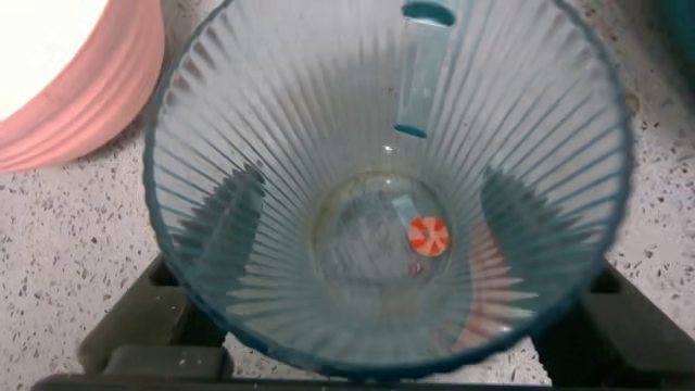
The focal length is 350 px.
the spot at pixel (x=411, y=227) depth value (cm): 15.2
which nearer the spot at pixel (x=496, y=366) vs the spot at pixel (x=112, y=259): spot at pixel (x=496, y=366)
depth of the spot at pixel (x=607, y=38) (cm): 17.5
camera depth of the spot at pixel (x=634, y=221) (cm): 15.0
